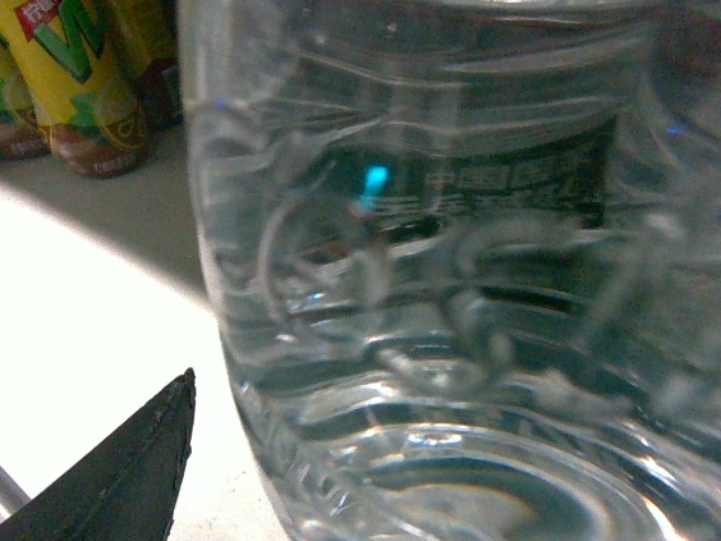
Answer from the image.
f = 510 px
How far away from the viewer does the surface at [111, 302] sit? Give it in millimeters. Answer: 260 mm
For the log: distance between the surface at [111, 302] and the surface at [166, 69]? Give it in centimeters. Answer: 18.8 cm
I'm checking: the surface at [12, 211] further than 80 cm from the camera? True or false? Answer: False
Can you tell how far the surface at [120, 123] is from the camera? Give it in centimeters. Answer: 32.6 cm
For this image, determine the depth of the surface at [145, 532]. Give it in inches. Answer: 3.2 in
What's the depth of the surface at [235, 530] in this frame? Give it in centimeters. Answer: 17.0 cm
